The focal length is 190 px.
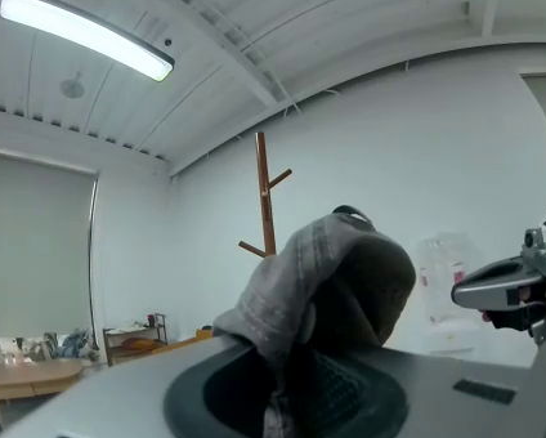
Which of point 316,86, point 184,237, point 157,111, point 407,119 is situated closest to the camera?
point 407,119

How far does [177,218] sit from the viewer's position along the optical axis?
2.536 m

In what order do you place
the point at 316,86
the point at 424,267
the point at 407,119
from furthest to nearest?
the point at 316,86 → the point at 407,119 → the point at 424,267

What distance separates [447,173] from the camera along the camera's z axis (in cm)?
99.6

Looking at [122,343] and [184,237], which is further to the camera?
[184,237]

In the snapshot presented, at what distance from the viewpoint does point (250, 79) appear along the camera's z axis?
4.510 ft

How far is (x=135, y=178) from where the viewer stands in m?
2.258

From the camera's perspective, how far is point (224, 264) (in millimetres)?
1918

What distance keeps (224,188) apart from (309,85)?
4.356ft

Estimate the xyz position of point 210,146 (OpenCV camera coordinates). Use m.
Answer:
(-0.724, -0.853, 2.162)

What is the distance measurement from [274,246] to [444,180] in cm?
123.2

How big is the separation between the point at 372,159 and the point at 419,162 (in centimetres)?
32.6

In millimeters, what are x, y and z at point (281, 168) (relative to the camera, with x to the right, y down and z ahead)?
(75, -466, 1752)

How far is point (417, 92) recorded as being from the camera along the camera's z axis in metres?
1.172

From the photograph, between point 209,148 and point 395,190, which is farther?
point 209,148

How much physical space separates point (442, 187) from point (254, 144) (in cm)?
172.0

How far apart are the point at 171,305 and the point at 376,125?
2.925 meters

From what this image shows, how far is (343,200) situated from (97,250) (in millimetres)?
2520

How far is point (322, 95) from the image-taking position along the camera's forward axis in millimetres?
1652

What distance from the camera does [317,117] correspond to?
1.636m

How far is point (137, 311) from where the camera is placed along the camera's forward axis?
1852 millimetres

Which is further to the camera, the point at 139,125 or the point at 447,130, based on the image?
the point at 139,125

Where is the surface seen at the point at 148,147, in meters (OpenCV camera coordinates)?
(-1.606, -0.950, 2.239)
